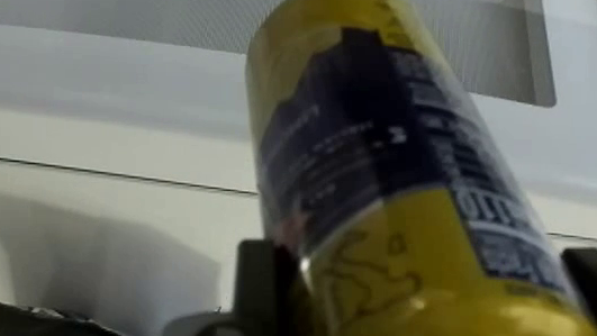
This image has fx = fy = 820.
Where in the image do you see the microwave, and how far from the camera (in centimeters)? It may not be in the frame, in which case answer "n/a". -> x=71, y=88, 36 centimeters
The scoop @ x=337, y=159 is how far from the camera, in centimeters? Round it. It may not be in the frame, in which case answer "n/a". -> n/a
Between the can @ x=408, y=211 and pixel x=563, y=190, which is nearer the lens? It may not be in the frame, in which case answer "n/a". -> The can @ x=408, y=211.
